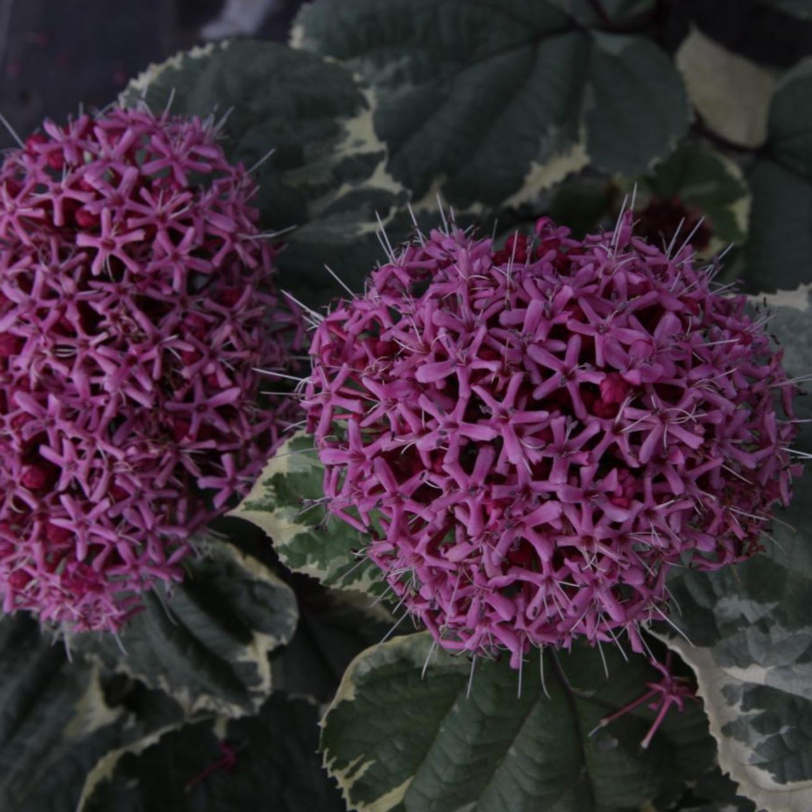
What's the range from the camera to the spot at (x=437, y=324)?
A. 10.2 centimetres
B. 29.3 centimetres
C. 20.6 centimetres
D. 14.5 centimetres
B

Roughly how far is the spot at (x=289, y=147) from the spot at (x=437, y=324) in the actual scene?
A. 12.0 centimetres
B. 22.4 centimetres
A

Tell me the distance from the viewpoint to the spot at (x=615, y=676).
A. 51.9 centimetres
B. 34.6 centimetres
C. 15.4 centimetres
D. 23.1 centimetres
B

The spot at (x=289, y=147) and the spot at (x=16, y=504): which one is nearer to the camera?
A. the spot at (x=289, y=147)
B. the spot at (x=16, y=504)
B

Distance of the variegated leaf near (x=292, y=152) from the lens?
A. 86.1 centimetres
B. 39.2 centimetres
B

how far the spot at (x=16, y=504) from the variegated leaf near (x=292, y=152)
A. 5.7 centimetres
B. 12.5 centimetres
B

